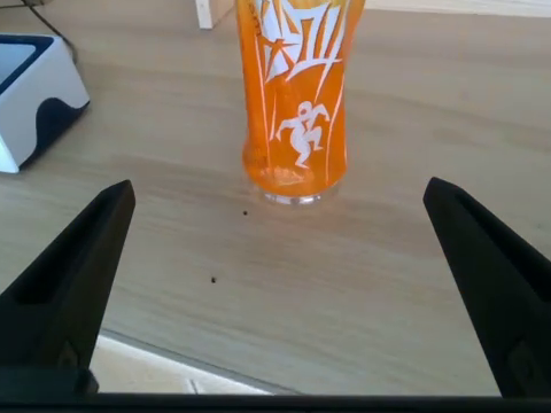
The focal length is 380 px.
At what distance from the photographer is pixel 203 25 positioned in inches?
17.93

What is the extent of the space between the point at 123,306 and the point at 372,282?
136 mm

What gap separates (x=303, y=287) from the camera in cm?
20.5

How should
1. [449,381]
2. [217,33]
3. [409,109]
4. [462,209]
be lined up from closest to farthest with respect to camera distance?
[462,209] < [449,381] < [409,109] < [217,33]

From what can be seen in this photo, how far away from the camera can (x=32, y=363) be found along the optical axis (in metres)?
0.061

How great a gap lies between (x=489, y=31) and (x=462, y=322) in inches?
14.70

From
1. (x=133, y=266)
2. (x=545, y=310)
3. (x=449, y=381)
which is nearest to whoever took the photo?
(x=545, y=310)

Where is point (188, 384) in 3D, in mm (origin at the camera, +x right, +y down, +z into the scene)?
(-42, 86, 177)

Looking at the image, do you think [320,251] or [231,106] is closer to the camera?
[320,251]

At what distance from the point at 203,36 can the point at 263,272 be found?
34.3cm

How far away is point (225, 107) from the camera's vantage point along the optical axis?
333 millimetres

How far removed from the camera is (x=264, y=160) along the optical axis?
0.738ft

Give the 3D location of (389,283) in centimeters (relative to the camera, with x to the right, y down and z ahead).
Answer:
(6.2, 4.2, 20.7)

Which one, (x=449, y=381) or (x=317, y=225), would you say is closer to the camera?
(x=449, y=381)

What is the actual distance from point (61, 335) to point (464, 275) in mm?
99

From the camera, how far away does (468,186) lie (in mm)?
260

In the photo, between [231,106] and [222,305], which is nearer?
[222,305]

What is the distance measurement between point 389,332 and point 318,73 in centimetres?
13.3

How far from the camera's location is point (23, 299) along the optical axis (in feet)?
0.242

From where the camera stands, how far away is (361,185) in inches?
10.31

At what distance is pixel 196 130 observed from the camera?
0.309 meters

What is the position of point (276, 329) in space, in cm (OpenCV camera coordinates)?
(0.0, 6.2, 18.9)

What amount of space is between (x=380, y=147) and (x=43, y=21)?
49.5cm
